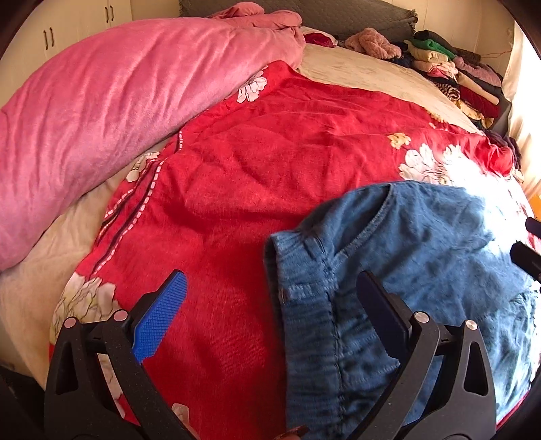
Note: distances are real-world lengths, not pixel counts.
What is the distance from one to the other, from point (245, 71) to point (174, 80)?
6.15 inches

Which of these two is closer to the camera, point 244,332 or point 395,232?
point 244,332

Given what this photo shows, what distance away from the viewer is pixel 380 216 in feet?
0.54

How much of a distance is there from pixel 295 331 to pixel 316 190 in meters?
0.13

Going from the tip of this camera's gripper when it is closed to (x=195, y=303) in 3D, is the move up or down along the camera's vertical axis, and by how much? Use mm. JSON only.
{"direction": "down", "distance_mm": 30}

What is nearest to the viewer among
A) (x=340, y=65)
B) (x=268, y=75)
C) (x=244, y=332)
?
(x=244, y=332)

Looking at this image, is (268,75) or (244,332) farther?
(268,75)

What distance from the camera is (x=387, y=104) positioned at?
0.34 meters

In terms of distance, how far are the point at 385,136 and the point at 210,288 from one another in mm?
270

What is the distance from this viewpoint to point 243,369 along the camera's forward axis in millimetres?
109

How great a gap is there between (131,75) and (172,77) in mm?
65

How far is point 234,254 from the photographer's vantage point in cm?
17.1

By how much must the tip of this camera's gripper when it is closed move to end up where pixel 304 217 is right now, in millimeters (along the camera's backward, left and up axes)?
(-55, -31, 33)

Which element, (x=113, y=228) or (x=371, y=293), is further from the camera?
(x=113, y=228)

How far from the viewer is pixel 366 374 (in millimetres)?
94

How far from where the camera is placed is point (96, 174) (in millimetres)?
199

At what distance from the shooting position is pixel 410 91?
57.4 centimetres

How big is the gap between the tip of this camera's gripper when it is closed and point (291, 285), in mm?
19

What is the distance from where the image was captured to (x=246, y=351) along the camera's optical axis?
117mm

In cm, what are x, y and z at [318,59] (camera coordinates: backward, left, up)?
(-69.4, -20.9, 67.3)

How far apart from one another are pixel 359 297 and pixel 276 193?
0.12 meters

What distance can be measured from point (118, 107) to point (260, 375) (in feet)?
1.00

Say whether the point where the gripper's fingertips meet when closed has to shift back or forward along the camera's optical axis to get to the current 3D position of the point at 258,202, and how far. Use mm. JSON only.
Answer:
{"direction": "forward", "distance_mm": 59}

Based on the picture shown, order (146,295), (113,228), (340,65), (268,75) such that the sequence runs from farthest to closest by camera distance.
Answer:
(340,65) > (268,75) > (113,228) > (146,295)

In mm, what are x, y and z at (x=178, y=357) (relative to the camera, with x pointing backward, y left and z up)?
(-109, 62, -97)

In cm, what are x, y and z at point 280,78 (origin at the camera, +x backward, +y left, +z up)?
(-38.3, -2.2, 30.0)

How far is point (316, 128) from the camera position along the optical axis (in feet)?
0.85
